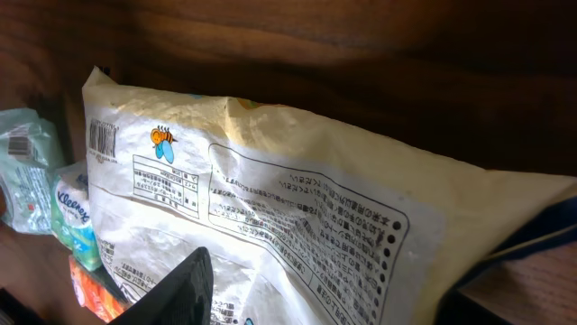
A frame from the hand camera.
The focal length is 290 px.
Question: The bag @ x=31, y=153 right of the gripper? Return a boolean.
Answer: False

